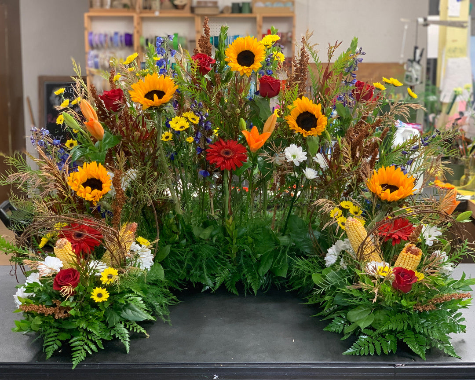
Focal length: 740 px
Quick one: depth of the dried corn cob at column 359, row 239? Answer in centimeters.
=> The dried corn cob at column 359, row 239 sits about 176.8 cm away.
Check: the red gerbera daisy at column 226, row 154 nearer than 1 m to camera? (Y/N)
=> N
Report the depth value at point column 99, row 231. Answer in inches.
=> It's roughly 66.9 in from the lens.
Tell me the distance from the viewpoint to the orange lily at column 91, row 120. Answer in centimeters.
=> It's about 181.2 cm away.
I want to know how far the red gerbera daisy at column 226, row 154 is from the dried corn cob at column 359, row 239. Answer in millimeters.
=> 388 mm or so.
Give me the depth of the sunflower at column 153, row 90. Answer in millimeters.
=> Around 1808 mm.
